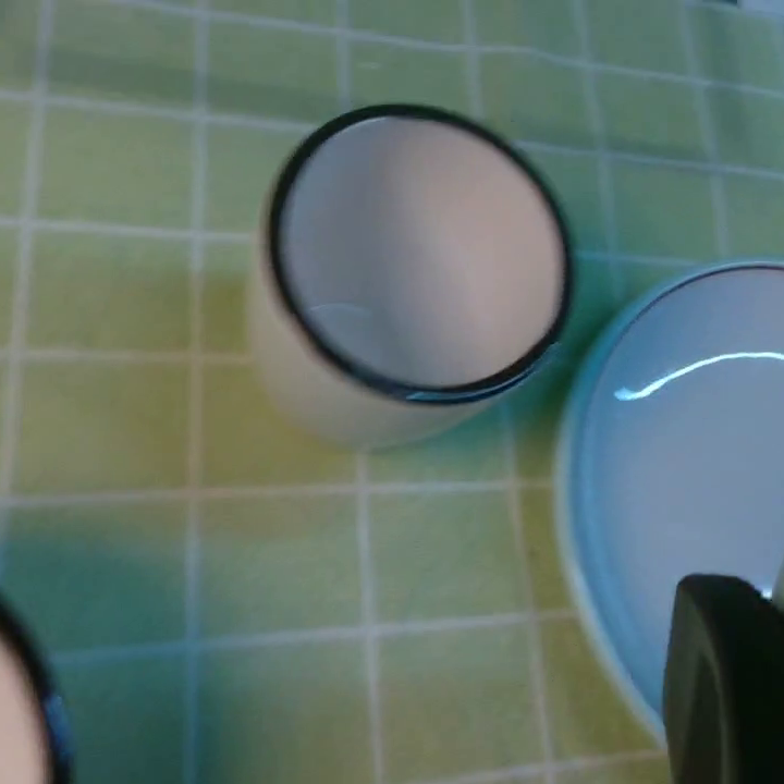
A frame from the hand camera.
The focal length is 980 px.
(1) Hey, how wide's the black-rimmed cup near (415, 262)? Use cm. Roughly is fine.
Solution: around 7 cm
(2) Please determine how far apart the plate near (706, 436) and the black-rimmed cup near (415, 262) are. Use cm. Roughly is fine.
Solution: around 12 cm
